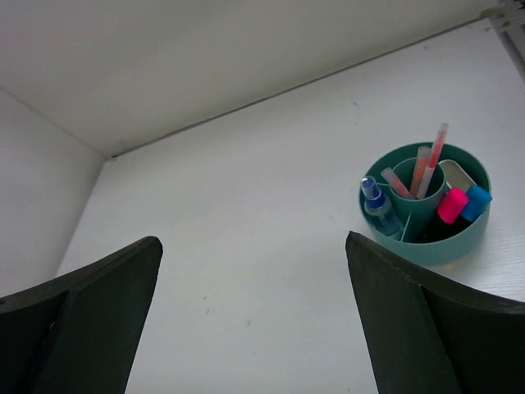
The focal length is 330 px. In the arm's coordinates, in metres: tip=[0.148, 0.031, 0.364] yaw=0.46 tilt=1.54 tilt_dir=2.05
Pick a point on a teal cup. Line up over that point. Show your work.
Teal cup: at (414, 213)
Spot straight below the gripper: (400, 368)
Error right in the picture ≈ 0.072 m
Error up in the picture ≈ 0.142 m
Picture right, in the arm's axes = (cos(yaw), sin(yaw)) = (cos(0.46), sin(0.46)) = (0.896, 0.444)
Picture up, in the arm's axes = (-sin(yaw), cos(yaw)) = (-0.444, 0.896)
Move = error right × picture right + error up × picture up = 0.072 × (0.896, 0.444) + 0.142 × (-0.444, 0.896) = (0.001, 0.159) m
Goal = tip + move = (0.148, 0.031) + (0.001, 0.159) = (0.149, 0.190) m
Length of the move = √(0.001² + 0.159²) = 0.159 m
Lined up to begin with (within 0.02 m)? 0.159 ≥ 0.02, so no
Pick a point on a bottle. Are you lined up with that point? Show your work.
Bottle: at (378, 204)
Spot straight below the gripper: (400, 368)
Error right in the picture ≈ 0.038 m (measured parallel to the ground, though from here the point appears left of the landing spot)
Error up in the picture ≈ 0.150 m
Picture right, in the arm's axes = (cos(yaw), sin(yaw)) = (cos(0.46), sin(0.46)) = (0.896, 0.444)
Picture up, in the arm's axes = (-sin(yaw), cos(yaw)) = (-0.444, 0.896)
Move = error right × picture right + error up × picture up = 0.038 × (0.896, 0.444) + 0.150 × (-0.444, 0.896) = (-0.033, 0.151) m
Goal = tip + move = (0.148, 0.031) + (-0.033, 0.151) = (0.115, 0.182) m
Length of the move = √((-0.033)² + 0.151²) = 0.155 m
Lined up (within 0.02 m)? 0.155 ≥ 0.02, so no
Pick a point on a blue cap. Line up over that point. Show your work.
Blue cap: at (480, 197)
Spot straight below the gripper: (400, 368)
Error right in the picture ≈ 0.139 m
Error up in the picture ≈ 0.131 m
Picture right, in the arm's axes = (cos(yaw), sin(yaw)) = (cos(0.46), sin(0.46)) = (0.896, 0.444)
Picture up, in the arm's axes = (-sin(yaw), cos(yaw)) = (-0.444, 0.896)
Move = error right × picture right + error up × picture up = 0.139 × (0.896, 0.444) + 0.131 × (-0.444, 0.896) = (0.066, 0.179) m
Goal = tip + move = (0.148, 0.031) + (0.066, 0.179) = (0.214, 0.210) m
Length of the move = √(0.066² + 0.179²) = 0.191 m
Lined up to begin with (within 0.02 m)? 0.191 ≥ 0.02, so no
